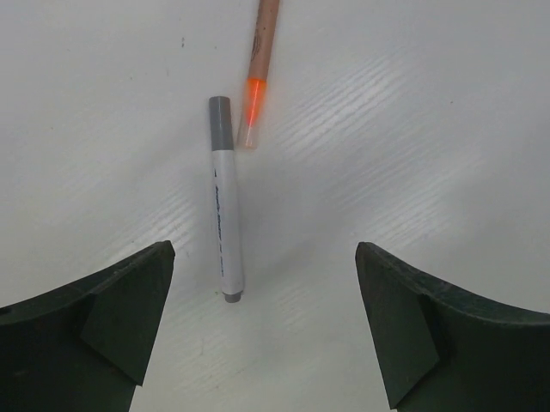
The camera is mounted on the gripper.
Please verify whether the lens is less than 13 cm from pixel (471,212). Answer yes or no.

no

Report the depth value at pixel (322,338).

Looks like 22.0 cm.

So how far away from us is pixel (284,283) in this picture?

About 21.4 cm.

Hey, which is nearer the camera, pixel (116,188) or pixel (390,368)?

pixel (390,368)

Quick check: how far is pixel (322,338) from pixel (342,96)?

It comes to 15.4 cm.

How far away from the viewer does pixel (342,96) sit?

Roughly 20.2 cm from the viewpoint.

